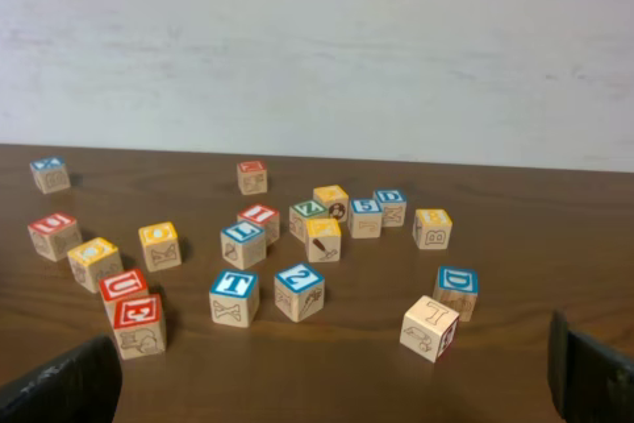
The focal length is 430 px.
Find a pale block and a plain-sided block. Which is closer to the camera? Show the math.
Pale block: pixel (234, 293), depth ~ 31.8 cm
Plain-sided block: pixel (55, 233), depth ~ 37.8 cm
Comparison: 31.8 < 37.8
Answer: pale block
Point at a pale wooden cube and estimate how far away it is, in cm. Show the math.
Position in the image: (430, 320)
Opposite edges: (406, 316), (451, 340)
Size in the image = sqrt((451 - 406)**2 + (340 - 316)**2) = 51 px
True size ~ 3.7 cm
Depth = focal length * true size / size in the image = 430 * 3.7 / 51 = 31.2 cm
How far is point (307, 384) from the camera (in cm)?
29.0
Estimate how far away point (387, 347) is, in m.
0.321
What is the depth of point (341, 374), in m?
0.298
